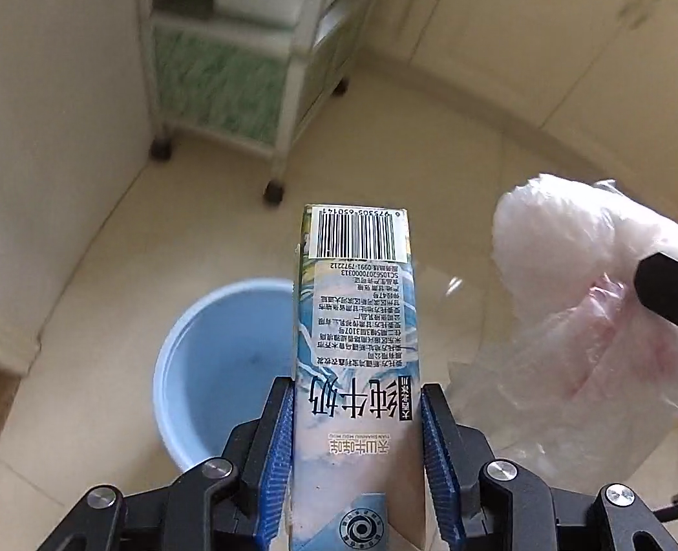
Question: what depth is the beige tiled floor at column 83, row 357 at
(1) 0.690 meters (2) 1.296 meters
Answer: (1) 0.690 meters

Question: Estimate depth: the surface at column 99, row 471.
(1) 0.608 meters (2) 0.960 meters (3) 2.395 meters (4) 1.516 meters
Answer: (1) 0.608 meters

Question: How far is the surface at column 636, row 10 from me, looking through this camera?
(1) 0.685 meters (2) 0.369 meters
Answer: (1) 0.685 meters

